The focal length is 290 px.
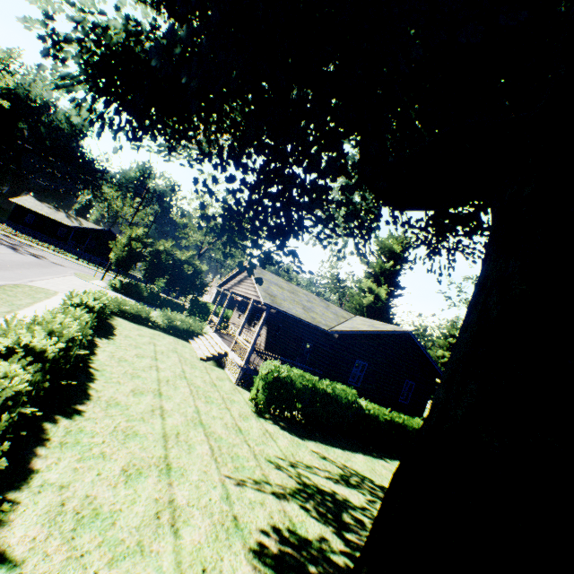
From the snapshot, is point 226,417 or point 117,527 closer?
point 117,527

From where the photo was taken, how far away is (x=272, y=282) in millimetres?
18719

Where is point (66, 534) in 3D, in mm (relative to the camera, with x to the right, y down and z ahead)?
(-3189, 3591, 4156)

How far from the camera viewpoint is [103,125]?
5363 millimetres

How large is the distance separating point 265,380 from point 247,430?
7.65ft

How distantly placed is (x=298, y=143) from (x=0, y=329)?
927cm

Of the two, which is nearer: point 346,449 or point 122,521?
point 122,521

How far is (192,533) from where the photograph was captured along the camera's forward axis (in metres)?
5.07

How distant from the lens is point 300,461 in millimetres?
9492

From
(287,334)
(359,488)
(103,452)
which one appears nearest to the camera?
(103,452)

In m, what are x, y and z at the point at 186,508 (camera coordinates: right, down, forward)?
(-1.95, 4.29, 5.54)

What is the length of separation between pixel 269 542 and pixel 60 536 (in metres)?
3.55

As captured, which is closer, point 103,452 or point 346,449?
point 103,452

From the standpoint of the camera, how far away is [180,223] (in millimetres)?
46344

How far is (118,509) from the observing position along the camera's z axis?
4.91 m

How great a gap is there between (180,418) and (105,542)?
472cm

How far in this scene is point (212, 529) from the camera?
17.5 ft

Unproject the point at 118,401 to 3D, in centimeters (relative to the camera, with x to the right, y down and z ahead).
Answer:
(-493, 335, 841)

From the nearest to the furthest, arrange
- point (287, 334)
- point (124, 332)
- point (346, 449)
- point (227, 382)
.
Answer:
1. point (346, 449)
2. point (227, 382)
3. point (124, 332)
4. point (287, 334)

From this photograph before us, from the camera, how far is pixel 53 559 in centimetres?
379

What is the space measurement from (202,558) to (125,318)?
1730 cm

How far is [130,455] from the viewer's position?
251 inches

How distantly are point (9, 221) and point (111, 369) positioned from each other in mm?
59996
